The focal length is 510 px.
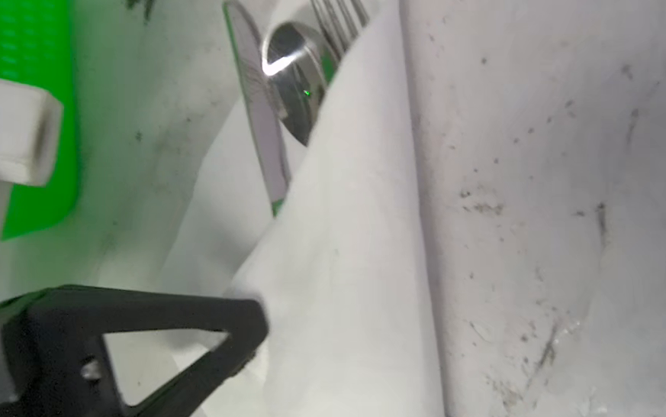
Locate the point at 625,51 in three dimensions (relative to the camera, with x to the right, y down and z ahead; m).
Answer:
(0.076, -0.038, 0.133)

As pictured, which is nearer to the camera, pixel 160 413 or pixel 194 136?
pixel 160 413

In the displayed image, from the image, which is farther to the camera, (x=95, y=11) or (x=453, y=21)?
(x=95, y=11)

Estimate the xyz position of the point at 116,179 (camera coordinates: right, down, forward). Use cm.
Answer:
(-13.0, -1.7, 30.4)

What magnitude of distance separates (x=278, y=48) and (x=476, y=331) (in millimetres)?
126

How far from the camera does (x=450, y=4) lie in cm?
16.3

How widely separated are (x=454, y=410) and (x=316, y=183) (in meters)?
0.087

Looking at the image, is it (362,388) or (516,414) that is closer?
(516,414)

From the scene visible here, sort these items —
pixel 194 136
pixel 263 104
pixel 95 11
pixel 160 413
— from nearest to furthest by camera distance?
pixel 160 413
pixel 263 104
pixel 194 136
pixel 95 11

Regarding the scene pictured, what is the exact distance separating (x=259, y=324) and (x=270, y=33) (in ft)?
0.359

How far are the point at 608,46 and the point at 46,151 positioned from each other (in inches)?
7.34

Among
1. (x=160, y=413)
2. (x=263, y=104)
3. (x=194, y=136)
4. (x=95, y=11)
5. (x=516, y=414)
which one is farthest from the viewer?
(x=95, y=11)

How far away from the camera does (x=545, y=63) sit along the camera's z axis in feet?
0.478

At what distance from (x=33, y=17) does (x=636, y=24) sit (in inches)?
12.38

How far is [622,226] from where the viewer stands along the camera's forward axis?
136 mm

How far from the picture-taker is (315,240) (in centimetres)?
19.5

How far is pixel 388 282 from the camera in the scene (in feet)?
0.581

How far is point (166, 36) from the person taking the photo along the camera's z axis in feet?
0.871

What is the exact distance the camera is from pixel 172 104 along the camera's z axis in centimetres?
26.4

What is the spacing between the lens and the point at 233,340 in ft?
0.647

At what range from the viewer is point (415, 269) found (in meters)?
0.172

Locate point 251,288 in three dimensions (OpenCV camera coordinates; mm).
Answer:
(-33, 30, 209)
